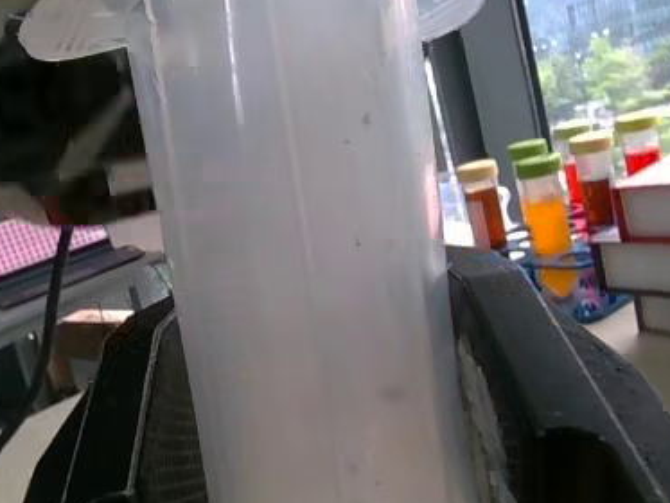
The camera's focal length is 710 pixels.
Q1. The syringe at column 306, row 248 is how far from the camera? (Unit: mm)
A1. about 77 mm

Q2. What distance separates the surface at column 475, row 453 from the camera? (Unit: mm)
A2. about 80 mm

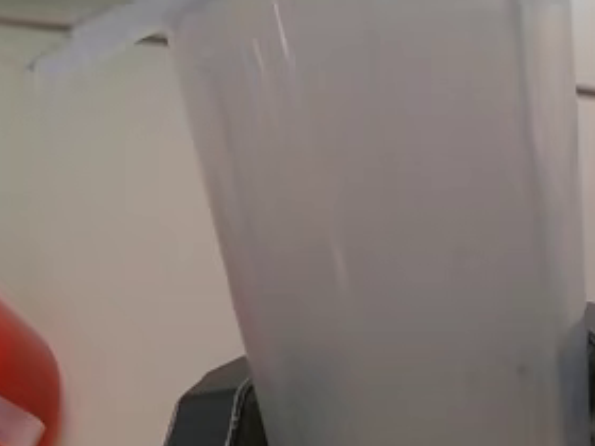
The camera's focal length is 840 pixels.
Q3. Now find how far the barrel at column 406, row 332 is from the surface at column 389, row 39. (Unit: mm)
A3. about 24 mm

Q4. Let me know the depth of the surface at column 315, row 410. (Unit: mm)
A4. about 73 mm

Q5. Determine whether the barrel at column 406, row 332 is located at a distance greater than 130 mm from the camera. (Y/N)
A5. N

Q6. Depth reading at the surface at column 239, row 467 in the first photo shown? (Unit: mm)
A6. about 81 mm

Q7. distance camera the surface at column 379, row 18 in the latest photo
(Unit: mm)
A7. about 69 mm

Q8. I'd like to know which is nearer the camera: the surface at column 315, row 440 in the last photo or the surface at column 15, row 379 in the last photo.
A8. the surface at column 315, row 440 in the last photo

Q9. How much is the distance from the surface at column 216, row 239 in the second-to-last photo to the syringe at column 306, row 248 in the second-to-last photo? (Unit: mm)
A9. about 10 mm

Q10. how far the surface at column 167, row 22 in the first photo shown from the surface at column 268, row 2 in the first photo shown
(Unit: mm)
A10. about 11 mm

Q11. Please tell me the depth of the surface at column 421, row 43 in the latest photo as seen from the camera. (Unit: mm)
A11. about 69 mm

